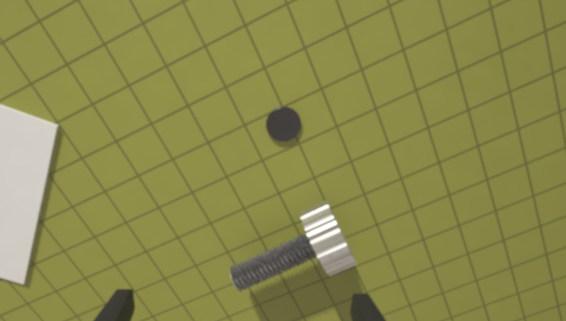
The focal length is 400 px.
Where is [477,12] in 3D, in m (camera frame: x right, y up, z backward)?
(0.094, 0.071, -0.208)

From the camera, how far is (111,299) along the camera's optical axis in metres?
0.127

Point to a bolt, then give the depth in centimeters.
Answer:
[299, 250], 21.5 centimeters

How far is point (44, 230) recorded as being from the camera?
0.747 ft

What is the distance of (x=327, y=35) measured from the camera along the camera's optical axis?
20.5 cm

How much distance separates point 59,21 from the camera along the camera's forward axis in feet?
0.633

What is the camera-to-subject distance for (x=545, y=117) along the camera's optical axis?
228mm

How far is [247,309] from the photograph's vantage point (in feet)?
0.842

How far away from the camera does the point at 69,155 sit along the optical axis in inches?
8.43

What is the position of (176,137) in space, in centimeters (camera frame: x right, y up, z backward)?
(-5.8, 1.2, -21.6)

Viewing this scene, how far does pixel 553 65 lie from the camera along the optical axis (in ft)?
0.720

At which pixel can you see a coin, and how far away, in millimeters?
[283, 124], 216 millimeters
